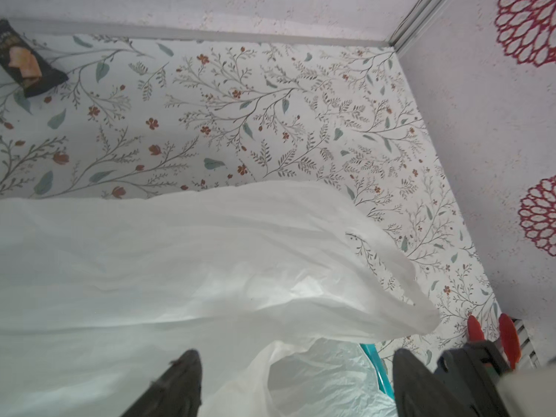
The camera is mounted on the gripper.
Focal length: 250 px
Query: Along the line the hand is pointing, how far ahead of the fingertips does the dark snack packet at (14,58) lie? Measure in centimetres.
Result: 27.3 cm
Query: Determine whether the dark snack packet at (14,58) is positioned to the right of the gripper in the frame. True or false?
Result: false
